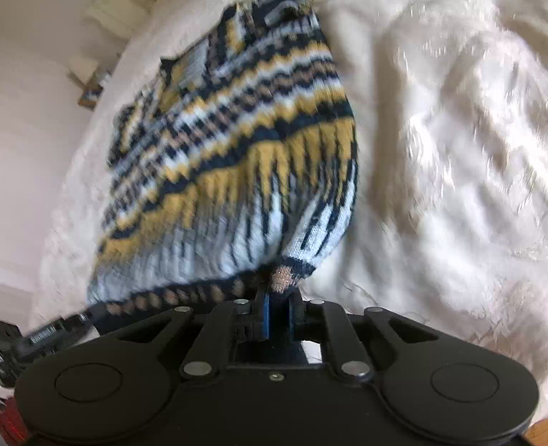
So how far away from us is pixel column 77, row 76 in this picture? (Unit: mm)
1306 mm
Pixel column 207, row 138 further away than pixel column 436, row 272?
yes
Camera-to-pixel column 427, row 277 range? (Unit: mm)
116 mm
What's the range from the camera to pixel column 184, row 7? (Unit: mm)
687 mm
Estimate the camera's range to pixel column 390, row 204. (Unit: mm)
131 mm
Give me the direct distance from pixel column 77, row 76 to pixel column 427, row 277. (Unit: mm)
2193 mm
